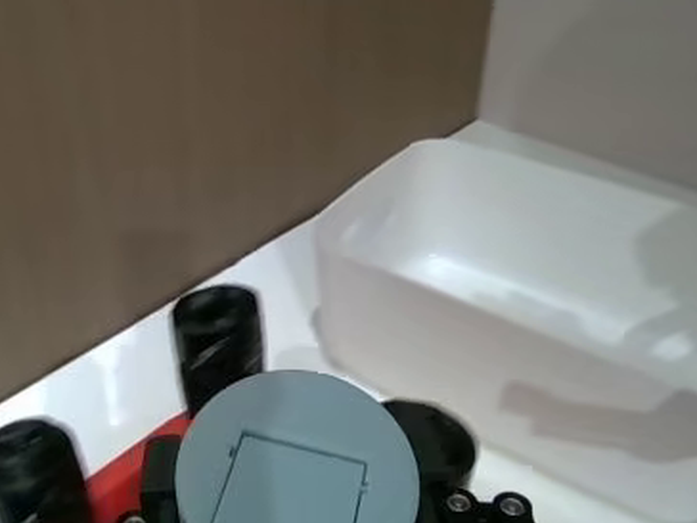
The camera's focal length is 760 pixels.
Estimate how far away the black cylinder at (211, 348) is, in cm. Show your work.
Actual span ≈ 4.5 cm
Edge pixels: (176, 354), (263, 340)
Apparent span = sqrt((263 - 176)^2 + (354 - 340)^2) = 88 px
Depth = focal length * actual span / apparent span = 760 * 4.5 / 88 = 38.9 cm
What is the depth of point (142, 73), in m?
0.541
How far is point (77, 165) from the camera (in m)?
0.527
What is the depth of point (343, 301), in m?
0.530
